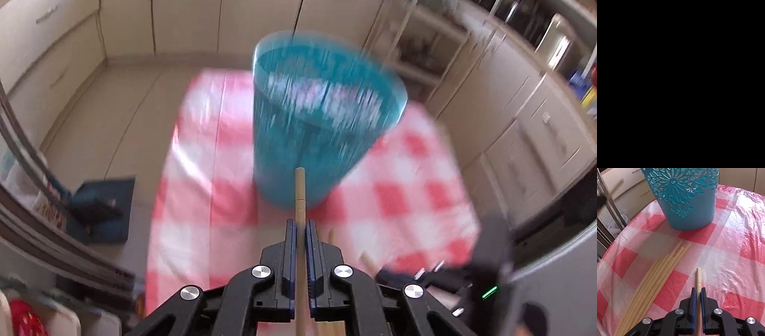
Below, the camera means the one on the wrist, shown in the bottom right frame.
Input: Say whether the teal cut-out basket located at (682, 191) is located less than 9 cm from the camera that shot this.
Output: no
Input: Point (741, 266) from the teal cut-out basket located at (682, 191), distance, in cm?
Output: 13.1 cm
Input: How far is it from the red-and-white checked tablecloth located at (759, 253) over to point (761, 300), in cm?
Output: 7.2 cm
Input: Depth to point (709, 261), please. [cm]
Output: 14.4 cm
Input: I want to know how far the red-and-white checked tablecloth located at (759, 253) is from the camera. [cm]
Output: 12.8 cm
